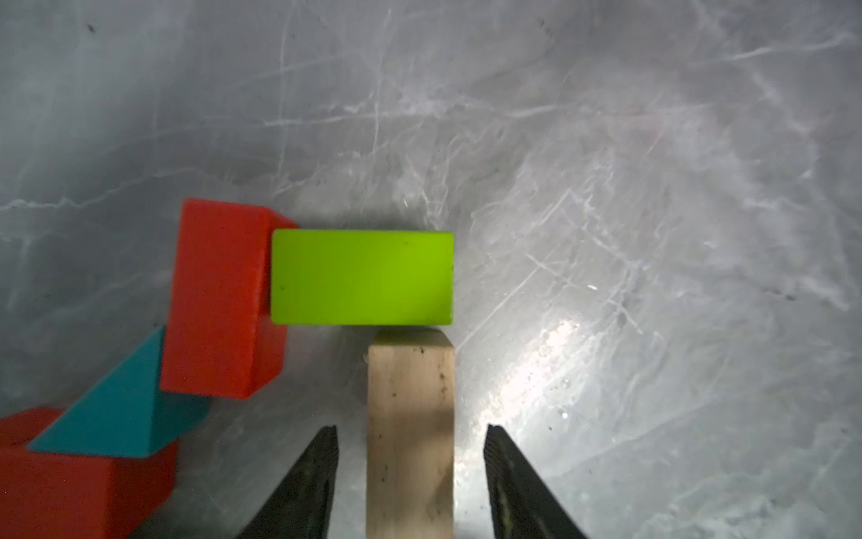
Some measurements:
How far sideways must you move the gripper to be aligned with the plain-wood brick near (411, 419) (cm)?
left: 0.3 centimeters
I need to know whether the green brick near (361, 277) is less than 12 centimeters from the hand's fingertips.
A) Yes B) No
A)
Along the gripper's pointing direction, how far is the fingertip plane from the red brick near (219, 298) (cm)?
2.1 centimeters
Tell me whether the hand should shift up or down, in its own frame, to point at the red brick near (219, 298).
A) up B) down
A)
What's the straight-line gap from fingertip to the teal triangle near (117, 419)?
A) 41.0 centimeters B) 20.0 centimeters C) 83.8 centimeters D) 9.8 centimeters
D)
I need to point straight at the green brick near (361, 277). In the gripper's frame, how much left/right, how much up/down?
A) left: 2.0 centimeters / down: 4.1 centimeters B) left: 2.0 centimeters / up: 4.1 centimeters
B)
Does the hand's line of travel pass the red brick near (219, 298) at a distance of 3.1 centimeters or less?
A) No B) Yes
A)
